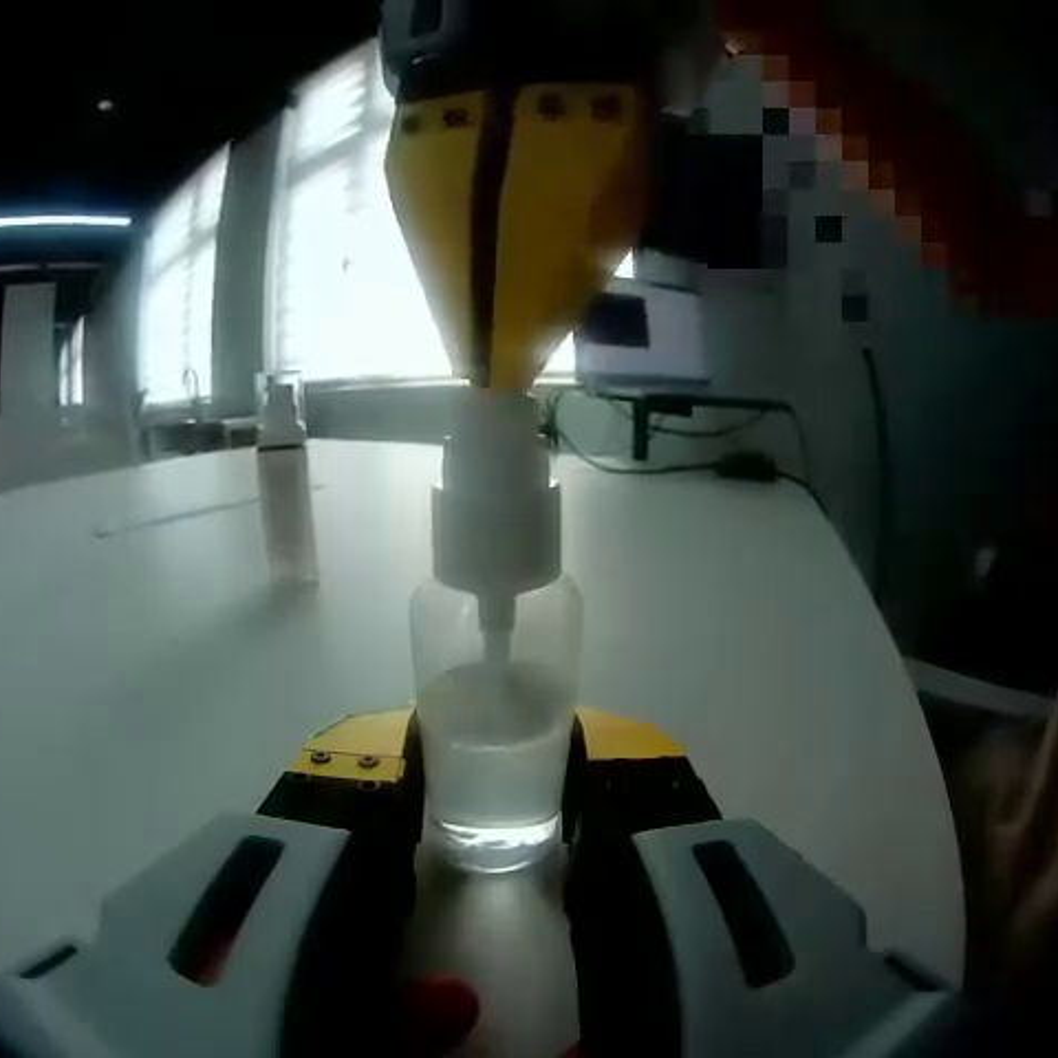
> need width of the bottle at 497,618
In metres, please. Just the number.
0.031
